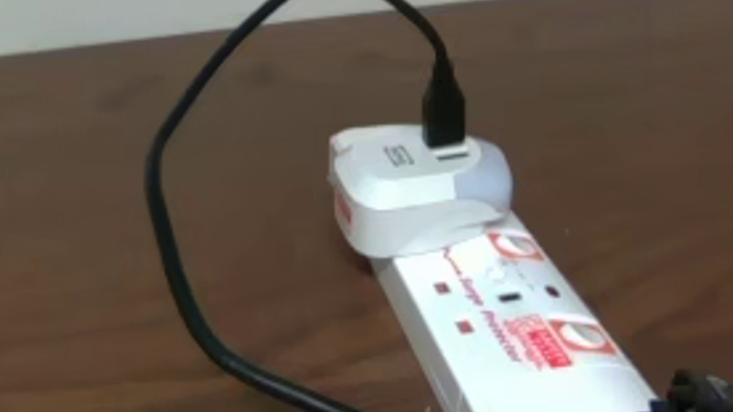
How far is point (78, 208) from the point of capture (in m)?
0.43

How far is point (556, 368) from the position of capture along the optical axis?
12.33 inches

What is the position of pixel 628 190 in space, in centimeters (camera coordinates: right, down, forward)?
(12.5, -0.9, 45.7)

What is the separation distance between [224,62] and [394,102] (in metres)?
0.12

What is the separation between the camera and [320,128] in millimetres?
499

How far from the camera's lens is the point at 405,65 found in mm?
572

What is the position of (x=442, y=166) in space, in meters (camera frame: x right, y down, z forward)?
(0.028, -0.017, 0.357)

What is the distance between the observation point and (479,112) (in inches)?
20.45

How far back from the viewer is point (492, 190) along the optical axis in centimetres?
36.1

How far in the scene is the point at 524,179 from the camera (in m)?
0.46

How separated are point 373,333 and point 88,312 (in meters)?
0.12

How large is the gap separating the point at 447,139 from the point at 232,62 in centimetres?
25.1

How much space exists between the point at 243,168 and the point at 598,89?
0.734 ft

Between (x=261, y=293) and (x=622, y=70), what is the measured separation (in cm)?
30.5

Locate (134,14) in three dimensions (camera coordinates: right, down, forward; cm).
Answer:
(-16.5, -13.6, 59.0)

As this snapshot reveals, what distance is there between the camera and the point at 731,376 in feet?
1.16

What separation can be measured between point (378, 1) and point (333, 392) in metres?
0.39

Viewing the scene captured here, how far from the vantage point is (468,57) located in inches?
22.97
